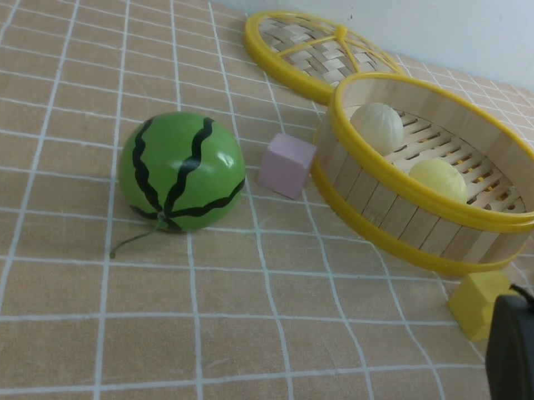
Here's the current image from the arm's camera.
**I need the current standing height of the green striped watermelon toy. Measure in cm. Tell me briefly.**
It stands 7.2 cm high.

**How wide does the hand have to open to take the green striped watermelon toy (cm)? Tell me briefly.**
My estimate is 7.3 cm.

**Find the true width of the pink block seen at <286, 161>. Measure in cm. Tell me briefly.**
Something like 3.7 cm.

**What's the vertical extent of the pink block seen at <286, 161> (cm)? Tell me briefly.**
It stands 3.5 cm high.

